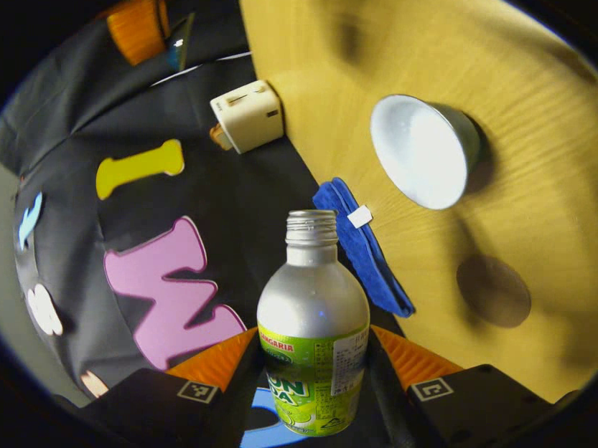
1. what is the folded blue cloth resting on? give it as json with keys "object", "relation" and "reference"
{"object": "folded blue cloth", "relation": "on", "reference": "wooden surface"}
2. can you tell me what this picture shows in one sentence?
a gripper with black and orange fingers holds a silver metal bottle near a light wooden surface with a bowl, a blue cloth and a small toaster-like item, with colorful shapes on a black backdrop behind.
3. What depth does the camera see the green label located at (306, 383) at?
The distance between the lens and the green label located at (306, 383) is 9.0 cm.
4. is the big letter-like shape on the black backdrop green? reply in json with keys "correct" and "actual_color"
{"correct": false, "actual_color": "pink"}
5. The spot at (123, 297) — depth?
The spot at (123, 297) sits 37.5 cm from the camera.
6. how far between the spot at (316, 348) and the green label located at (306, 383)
The segment joining the spot at (316, 348) and the green label located at (306, 383) has a length of 2.8 cm.
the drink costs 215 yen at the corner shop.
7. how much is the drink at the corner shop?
215 yen
